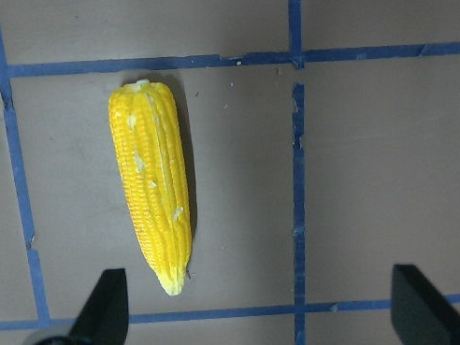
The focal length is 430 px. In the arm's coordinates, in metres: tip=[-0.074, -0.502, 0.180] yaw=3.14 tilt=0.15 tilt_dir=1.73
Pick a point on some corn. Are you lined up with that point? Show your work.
Corn: at (143, 120)
Going straight down, the gripper lands at: (230, 127)
Error right in the image ~ -0.065 m
Error up in the image ~ 0.021 m
Image right, in the arm's axes = (cos(yaw), sin(yaw)) = (cos(3.14), sin(3.14)) = (-1.000, 0.002)
Image up, in the arm's axes = (-sin(yaw), cos(yaw)) = (-0.002, -1.000)
Move = error right * image right + error up * image up = -0.065 * (-1.000, 0.002) + 0.021 * (-0.002, -1.000) = (0.065, -0.021) m
New position = tip + move = (-0.074, -0.502) + (0.065, -0.021) = (-0.009, -0.523) m
Distance to move = sqrt(0.065**2 + (-0.021)**2) = 0.068 m
Lined up (within 0.02 m)? 0.068 >= 0.02, so no
